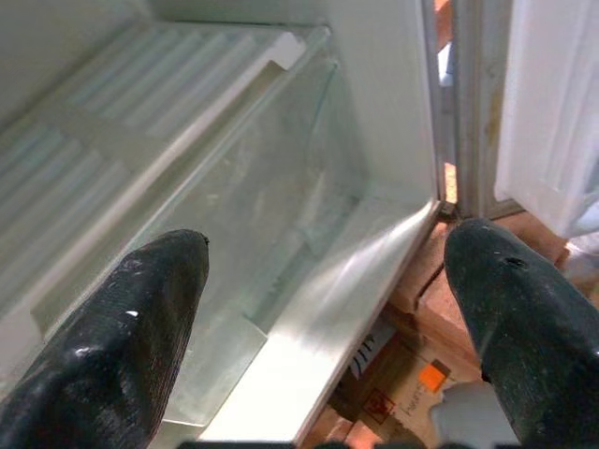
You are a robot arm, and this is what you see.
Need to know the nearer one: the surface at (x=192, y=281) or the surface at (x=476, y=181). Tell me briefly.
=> The surface at (x=192, y=281), it seems.
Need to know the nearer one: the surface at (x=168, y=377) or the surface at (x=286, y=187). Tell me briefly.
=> The surface at (x=168, y=377), it seems.
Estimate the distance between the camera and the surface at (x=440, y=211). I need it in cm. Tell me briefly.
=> Depth: 49 centimetres.
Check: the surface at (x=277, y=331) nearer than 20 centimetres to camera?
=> Nope
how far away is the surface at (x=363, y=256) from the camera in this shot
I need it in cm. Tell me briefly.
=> 46 centimetres, roughly.
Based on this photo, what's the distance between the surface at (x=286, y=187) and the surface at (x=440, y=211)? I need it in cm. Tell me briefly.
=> Close to 21 centimetres.
